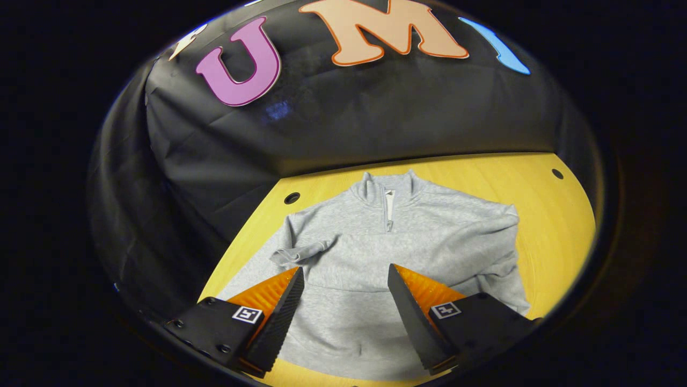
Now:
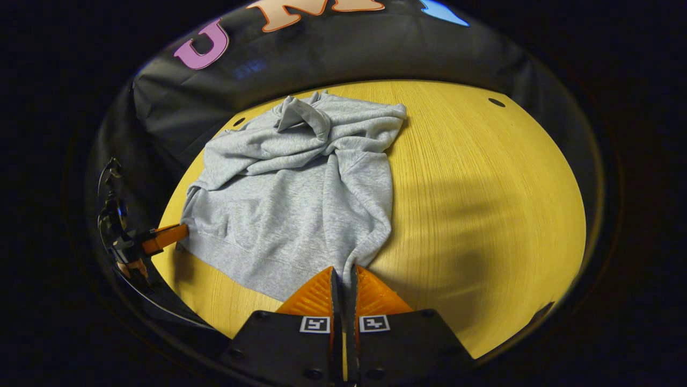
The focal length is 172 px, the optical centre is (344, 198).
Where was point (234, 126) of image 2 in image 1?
[287, 202]
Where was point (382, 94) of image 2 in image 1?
[474, 179]
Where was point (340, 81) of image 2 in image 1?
[418, 157]
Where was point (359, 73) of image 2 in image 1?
[441, 148]
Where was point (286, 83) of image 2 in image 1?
[354, 153]
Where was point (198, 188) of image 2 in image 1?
hidden
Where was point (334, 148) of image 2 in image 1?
[492, 277]
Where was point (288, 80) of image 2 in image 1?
[359, 149]
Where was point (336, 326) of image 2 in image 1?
on the gripper
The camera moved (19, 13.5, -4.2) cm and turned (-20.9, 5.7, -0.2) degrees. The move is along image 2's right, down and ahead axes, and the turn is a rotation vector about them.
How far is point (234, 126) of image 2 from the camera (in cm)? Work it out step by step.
Match in image 1: (287, 202)
Lens distortion: too large to triangulate
Estimated depth ~ 49.0 cm
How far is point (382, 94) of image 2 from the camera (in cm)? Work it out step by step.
Match in image 1: (474, 179)
Lens distortion: too large to triangulate
Estimated depth ~ 36.8 cm
